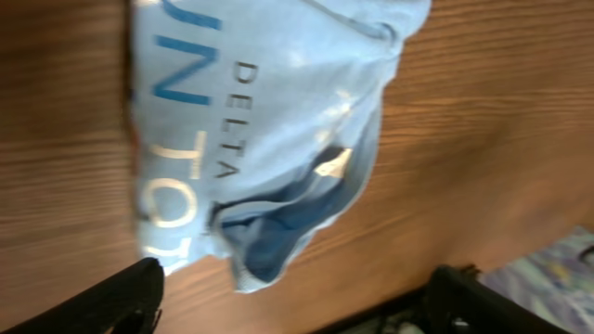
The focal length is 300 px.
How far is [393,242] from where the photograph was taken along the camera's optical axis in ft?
1.435

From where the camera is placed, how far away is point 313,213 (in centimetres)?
23.1

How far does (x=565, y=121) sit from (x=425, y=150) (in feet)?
0.967

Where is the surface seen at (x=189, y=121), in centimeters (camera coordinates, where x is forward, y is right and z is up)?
(17.5, -6.3, 2.7)

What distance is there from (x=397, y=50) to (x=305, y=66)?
7.5 centimetres

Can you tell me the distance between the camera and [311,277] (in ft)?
1.299

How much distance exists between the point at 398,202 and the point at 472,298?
13.07 inches

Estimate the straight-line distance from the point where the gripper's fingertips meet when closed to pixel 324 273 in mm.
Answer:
328

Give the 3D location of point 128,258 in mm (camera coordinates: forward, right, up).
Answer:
(264, -149, -80)

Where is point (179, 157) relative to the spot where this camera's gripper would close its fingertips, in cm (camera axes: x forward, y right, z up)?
(8.6, -7.0, 4.0)

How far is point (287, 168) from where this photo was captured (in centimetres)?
21.5

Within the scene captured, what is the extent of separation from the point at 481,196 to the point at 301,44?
16.92 inches

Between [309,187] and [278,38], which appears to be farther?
[309,187]

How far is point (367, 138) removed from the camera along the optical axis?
9.46 inches

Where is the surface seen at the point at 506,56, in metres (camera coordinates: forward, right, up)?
(0.335, 0.234, 0.126)

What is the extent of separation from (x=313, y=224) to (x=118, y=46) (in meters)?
0.174

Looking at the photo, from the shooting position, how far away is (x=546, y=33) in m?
0.346

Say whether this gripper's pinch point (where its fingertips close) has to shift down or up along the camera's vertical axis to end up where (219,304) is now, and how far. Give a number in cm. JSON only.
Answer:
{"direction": "down", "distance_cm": 12.4}

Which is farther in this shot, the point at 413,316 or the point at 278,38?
the point at 413,316

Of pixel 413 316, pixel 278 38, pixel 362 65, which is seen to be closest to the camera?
pixel 278 38

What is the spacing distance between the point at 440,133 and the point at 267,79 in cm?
25.3

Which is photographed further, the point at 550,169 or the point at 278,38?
the point at 550,169

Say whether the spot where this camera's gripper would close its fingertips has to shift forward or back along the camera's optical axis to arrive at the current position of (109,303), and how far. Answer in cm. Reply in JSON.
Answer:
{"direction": "back", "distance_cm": 2.7}

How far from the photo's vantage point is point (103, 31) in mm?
178

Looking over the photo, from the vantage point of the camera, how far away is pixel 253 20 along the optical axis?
0.164 metres

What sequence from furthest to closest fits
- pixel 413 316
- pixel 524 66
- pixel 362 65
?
pixel 413 316, pixel 524 66, pixel 362 65

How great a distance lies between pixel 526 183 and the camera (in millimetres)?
523
